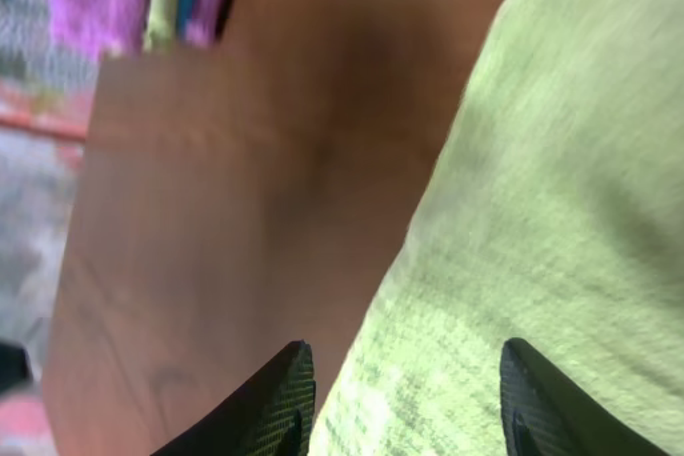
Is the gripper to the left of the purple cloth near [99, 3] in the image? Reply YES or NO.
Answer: NO
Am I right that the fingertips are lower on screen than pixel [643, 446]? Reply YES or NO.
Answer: NO
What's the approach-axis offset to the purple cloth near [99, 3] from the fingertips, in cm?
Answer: 32.1 cm
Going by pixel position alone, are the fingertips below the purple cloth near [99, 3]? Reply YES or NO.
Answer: YES
